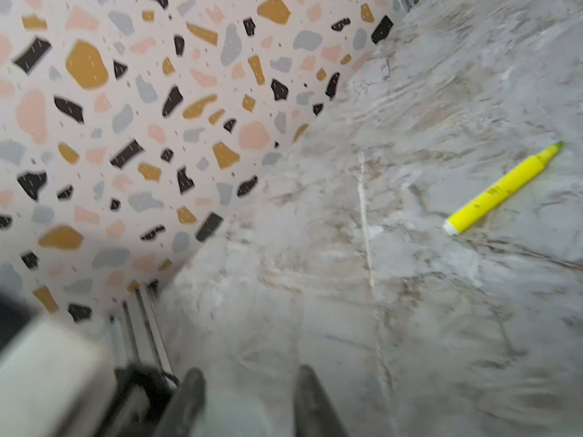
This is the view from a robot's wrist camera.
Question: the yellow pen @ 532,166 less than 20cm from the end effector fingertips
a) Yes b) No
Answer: b

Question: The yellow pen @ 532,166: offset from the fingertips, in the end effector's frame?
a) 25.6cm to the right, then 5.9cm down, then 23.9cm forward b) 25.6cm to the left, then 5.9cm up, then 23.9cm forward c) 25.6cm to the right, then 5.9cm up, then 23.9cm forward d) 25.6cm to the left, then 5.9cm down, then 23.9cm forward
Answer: a

